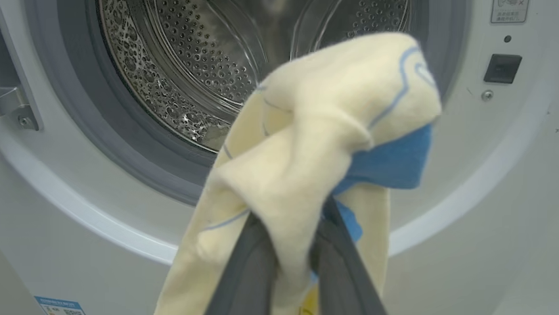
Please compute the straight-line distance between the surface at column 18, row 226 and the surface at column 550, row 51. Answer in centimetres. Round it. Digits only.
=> 50
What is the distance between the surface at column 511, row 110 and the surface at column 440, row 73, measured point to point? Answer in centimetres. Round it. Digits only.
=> 7
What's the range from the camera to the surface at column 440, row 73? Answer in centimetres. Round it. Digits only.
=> 23
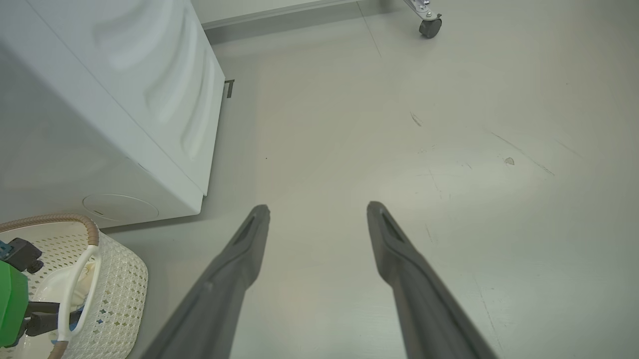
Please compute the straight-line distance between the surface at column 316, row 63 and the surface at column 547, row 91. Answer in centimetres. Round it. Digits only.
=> 58
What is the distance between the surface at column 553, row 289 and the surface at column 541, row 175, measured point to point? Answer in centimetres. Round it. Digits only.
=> 21
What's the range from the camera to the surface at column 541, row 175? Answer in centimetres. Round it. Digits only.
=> 44
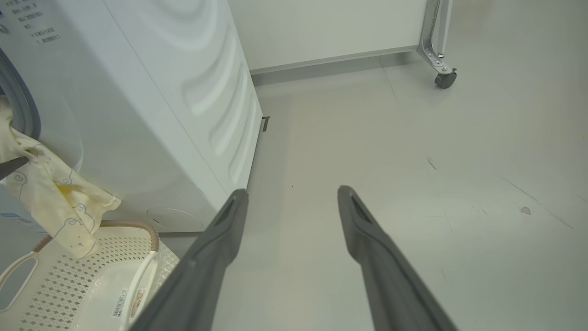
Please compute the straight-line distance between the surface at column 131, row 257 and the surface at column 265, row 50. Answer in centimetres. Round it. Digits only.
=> 71
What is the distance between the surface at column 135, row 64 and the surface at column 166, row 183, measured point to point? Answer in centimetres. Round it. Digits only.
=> 18
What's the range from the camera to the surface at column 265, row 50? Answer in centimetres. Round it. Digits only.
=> 78
